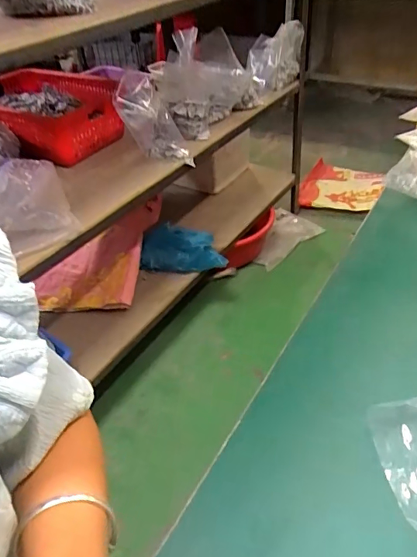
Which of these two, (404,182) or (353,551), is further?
(404,182)

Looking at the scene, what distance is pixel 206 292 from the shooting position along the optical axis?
1.629 m

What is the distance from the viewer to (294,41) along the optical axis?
132.8 cm

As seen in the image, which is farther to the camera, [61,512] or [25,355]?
[61,512]

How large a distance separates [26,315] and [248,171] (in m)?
1.590

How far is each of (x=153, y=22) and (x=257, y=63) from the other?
4.309 feet

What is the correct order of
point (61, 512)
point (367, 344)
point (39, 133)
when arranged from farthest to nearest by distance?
point (39, 133) > point (367, 344) > point (61, 512)

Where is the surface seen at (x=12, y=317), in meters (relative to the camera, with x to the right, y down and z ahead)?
(-0.112, 0.022, 0.256)

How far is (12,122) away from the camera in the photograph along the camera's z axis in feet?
3.744

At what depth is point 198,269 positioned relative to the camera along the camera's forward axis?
136.3cm

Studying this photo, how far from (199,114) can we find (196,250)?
0.392m

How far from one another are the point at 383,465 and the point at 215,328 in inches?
45.07

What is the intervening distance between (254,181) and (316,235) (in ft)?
1.074

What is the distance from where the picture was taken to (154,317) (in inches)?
50.95

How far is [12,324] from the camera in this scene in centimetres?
25.6

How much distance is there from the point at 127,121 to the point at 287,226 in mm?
937

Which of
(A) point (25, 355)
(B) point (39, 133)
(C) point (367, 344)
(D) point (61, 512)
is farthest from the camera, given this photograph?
(B) point (39, 133)

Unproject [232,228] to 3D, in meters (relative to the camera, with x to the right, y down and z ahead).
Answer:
(0.089, -0.189, 1.691)

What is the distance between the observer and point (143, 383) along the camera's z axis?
1372 millimetres

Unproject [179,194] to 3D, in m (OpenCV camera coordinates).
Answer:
(-0.120, -0.348, 1.849)

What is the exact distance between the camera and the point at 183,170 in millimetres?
1169

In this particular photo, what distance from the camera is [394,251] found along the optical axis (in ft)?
2.097

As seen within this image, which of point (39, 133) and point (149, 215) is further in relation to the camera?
point (149, 215)
